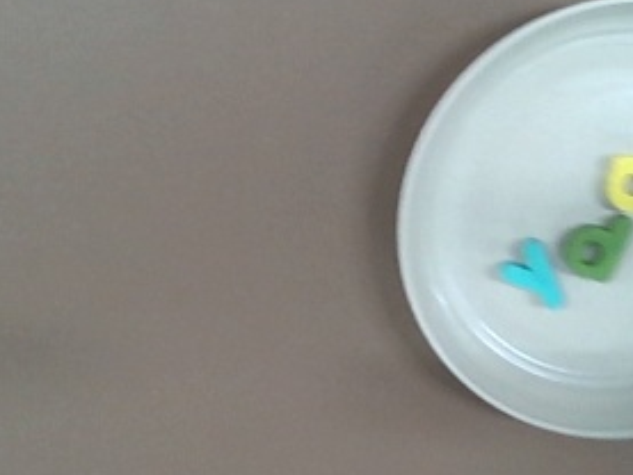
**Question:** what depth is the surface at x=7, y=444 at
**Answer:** approximately 0.45 meters

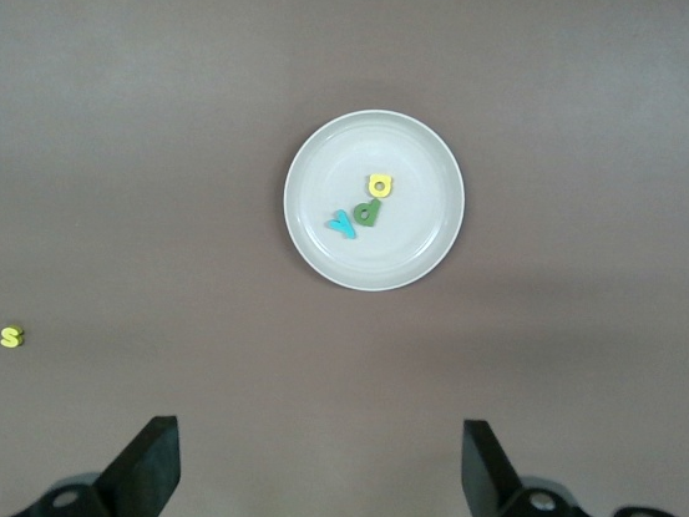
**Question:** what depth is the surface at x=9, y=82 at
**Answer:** approximately 0.52 meters

